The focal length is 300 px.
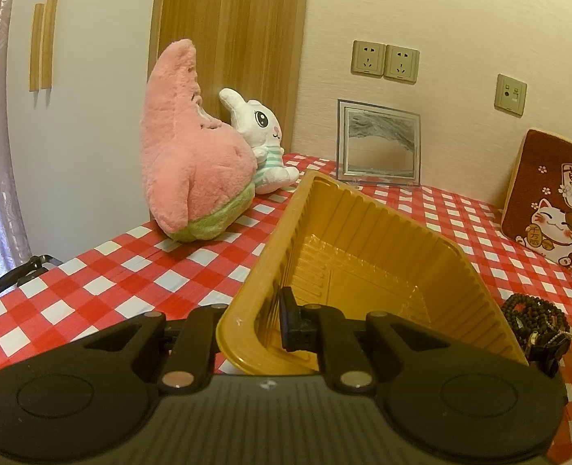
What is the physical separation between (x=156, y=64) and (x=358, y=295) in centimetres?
33.9

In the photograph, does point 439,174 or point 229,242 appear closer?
point 229,242

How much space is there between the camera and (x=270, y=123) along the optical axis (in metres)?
0.480

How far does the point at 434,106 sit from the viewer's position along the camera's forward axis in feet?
2.092

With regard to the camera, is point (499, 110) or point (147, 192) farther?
point (499, 110)

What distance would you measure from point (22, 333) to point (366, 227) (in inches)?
14.29

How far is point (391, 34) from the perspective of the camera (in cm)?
60.4

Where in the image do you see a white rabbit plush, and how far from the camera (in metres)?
[263,143], 0.475 metres

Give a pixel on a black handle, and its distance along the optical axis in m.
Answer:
[19,274], 0.336 m

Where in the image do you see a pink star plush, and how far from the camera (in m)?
(190, 163), 0.291 m

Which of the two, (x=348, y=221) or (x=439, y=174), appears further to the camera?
(x=439, y=174)

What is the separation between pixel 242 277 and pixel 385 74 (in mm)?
628

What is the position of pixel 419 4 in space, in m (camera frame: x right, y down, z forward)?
(0.345, -0.556, 0.538)

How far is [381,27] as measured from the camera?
605 millimetres

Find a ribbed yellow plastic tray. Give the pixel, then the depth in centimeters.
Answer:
(360,262), 33.7 centimeters

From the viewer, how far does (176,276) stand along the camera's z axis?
0.298 m

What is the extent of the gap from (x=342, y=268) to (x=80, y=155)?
1.640ft

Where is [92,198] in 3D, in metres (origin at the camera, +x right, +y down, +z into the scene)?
(-0.366, -0.062, 0.488)

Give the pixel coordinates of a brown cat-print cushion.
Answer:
(553,205)

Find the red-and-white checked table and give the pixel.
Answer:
[112,269]

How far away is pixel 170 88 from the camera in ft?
0.981

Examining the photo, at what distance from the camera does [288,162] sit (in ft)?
2.351

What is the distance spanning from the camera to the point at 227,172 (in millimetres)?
321
